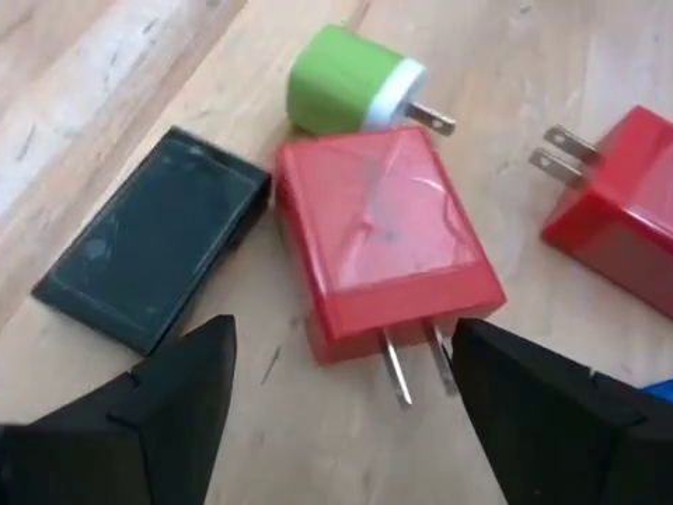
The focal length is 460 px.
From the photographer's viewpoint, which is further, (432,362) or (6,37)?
(6,37)

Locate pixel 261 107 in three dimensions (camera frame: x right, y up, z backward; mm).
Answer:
(-27, 52, -161)

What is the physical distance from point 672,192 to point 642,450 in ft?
0.348

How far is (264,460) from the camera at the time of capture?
11.0 cm

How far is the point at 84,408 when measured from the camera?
0.194 feet

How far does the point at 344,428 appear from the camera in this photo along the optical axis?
11.6cm

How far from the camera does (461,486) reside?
0.115 m

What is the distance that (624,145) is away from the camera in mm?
140

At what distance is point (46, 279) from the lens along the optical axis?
0.106 metres

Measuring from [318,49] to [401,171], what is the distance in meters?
0.050

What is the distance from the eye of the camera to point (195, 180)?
12.4 centimetres

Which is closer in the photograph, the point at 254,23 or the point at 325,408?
the point at 325,408

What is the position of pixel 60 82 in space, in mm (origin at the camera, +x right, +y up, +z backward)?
(-98, 61, -153)

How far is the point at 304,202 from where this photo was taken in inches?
4.52

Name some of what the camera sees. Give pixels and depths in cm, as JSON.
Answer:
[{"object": "dark grey flat block", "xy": [157, 240], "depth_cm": 11.3}, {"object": "red plug-in charger", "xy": [387, 240], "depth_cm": 11.3}]

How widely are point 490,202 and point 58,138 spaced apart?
14.6cm

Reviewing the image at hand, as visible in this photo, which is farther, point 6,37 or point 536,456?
point 6,37
